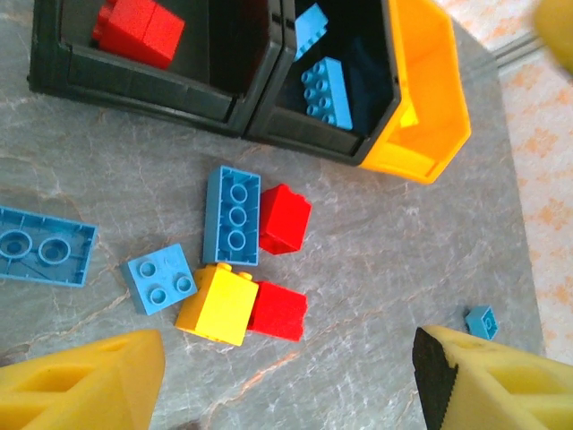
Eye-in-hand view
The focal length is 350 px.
Determine whether the point at 114,352 is located at a distance greater than 10 cm from the camera. Reply YES or NO.
NO.
Please give distance of the point at 128,315 from the point at 335,100. (Unit: cm) No need to be exact. Leave out the unit.
23
Q: distance between the point at 341,331 and the point at 384,211 (cm)? No need to be exact. Leave out the unit.
14
From where this photo was taken, how far away is the point at 128,315 (cm)? No need to be exact. Leave out the unit.
20
